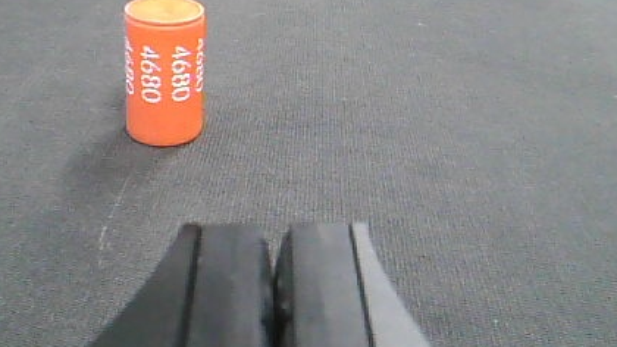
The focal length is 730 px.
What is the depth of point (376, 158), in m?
0.44
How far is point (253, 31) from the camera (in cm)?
61.5
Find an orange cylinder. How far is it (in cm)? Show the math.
Position in the image: (166, 71)
Edge pixels: (125, 70), (203, 70)
Size in the image = 203 − 125 = 78 px
Actual size ≈ 4.4 cm
Depth = focal length × actual size / size in the image = 730 × 4.4 / 78 = 41.2 cm
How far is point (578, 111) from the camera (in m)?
0.52
